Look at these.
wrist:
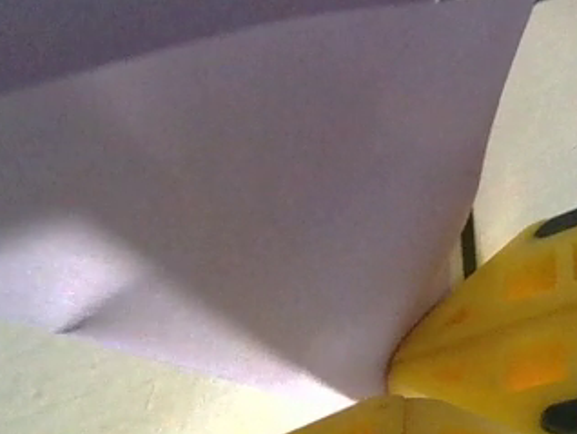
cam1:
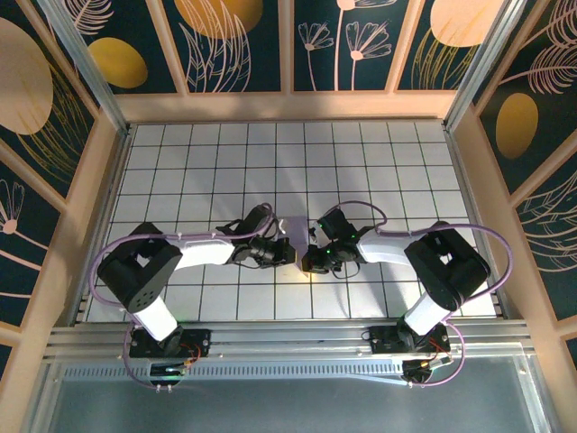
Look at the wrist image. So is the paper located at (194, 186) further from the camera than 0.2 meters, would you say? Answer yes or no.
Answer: no
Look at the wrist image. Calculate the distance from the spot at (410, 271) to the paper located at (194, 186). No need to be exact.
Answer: 0.04 meters
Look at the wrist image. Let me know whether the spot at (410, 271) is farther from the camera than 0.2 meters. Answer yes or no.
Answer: no
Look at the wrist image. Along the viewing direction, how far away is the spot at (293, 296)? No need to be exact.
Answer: 0.11 meters
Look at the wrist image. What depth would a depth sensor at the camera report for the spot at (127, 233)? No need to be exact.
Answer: 0.09 meters
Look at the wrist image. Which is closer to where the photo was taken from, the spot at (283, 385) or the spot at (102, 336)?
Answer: the spot at (102, 336)
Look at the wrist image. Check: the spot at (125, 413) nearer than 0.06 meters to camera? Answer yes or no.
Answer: no
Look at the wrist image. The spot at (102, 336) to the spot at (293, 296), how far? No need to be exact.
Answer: 0.03 meters
